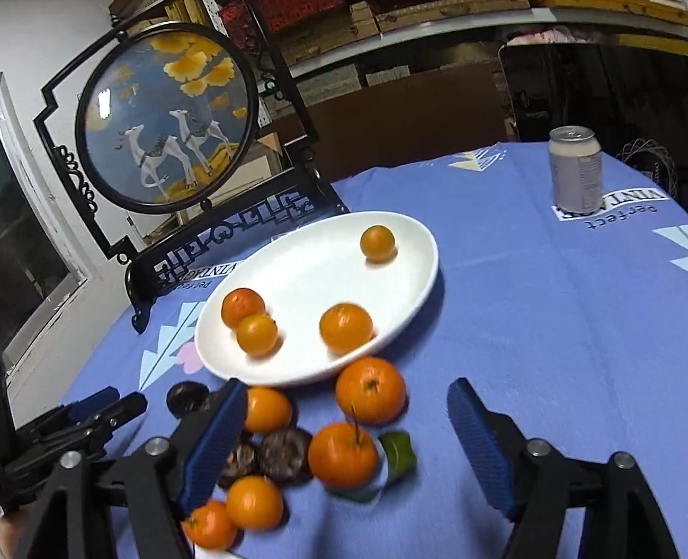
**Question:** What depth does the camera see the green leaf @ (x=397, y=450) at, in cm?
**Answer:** I'd estimate 15.9 cm.

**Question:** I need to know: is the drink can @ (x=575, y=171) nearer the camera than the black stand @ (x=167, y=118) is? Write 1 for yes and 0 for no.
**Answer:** 1

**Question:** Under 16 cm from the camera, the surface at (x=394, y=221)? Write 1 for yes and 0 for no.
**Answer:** 0

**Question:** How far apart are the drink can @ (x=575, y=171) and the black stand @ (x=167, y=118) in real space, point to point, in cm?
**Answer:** Straight line: 53.5 cm.

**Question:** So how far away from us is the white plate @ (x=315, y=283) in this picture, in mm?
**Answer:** 359 mm.

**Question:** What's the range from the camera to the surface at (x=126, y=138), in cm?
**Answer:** Estimated at 38.5 cm.

